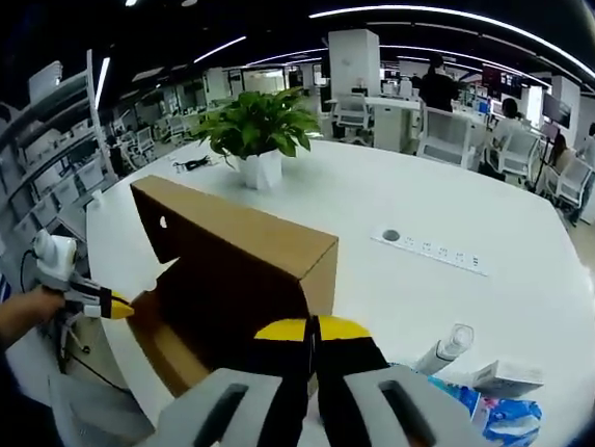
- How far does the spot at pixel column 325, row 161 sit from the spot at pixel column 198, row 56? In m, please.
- 6.62 m
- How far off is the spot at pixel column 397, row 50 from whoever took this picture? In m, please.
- 4.38 m
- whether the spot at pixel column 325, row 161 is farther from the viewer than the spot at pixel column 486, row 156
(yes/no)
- No
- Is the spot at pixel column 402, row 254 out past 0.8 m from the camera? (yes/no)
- No
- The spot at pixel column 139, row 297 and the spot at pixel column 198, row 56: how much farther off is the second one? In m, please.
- 4.24 m
